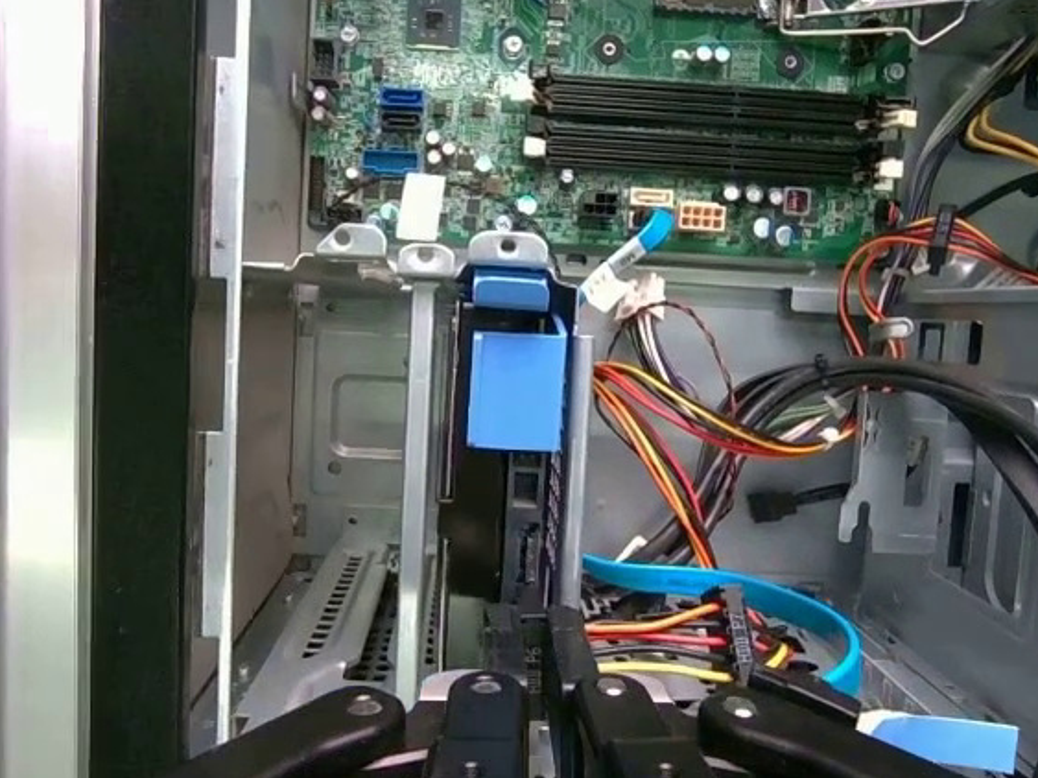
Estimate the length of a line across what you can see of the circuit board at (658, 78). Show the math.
Physical span: about 24.1 cm
Edges: (312, 64), (903, 88)
Span in the image = sqrt((903 - 312)^2 + (88 - 64)^2) = 591 px
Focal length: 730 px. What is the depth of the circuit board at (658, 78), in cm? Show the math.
Depth = focal length * physical span / span in the image = 730 * 24.1 / 591 = 29.8 cm
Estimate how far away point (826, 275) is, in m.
0.31
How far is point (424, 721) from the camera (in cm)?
10.9
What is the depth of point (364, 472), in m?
0.32
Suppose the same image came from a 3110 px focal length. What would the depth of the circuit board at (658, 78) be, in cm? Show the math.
Depth = focal length * physical span / span in the image = 3110 * 24.1 / 591 = 126.8 cm
